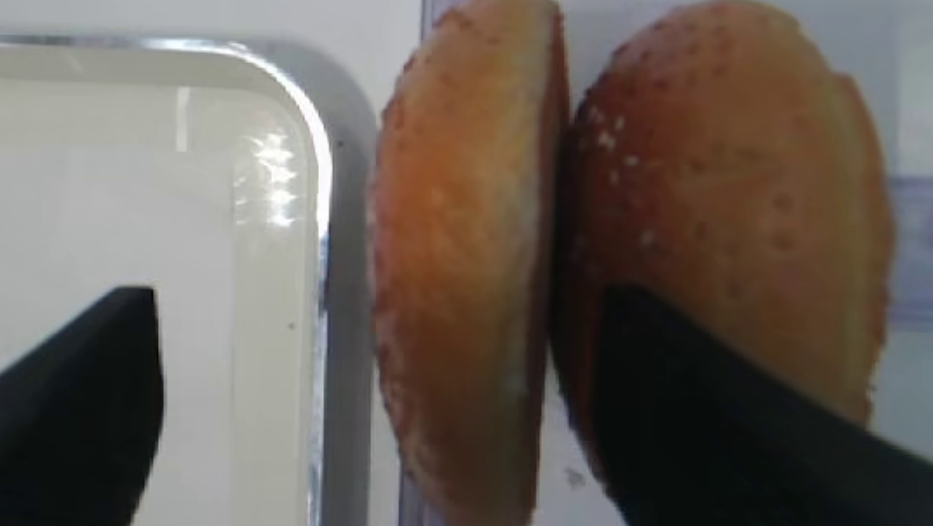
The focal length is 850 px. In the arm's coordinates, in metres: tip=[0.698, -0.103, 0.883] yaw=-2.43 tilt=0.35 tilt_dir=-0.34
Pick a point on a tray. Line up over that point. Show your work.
Tray: at (80, 229)
Where the gripper would land: (377, 341)
Gap right in the image ≈ -0.096 m
Gap up in the image ≈ 0.000 m
Image right, in the arm's axes = (cos(yaw), sin(yaw)) = (cos(-2.43), sin(-2.43)) = (-0.757, -0.653)
Image up, in the arm's axes = (-sin(yaw), cos(yaw)) = (0.653, -0.757)
Move = gap right * image right + gap up * image up = -0.096 * (-0.757, -0.653) + 0.000 * (0.653, -0.757) = (0.073, 0.063) m
New position = tip + move = (0.698, -0.103) + (0.073, 0.063) = (0.771, -0.040) m
Distance to move = sqrt(0.073^2 + 0.063^2) = 0.096 m
Lined up to begin with (within 0.02 m)? 0.096 >= 0.02, so no
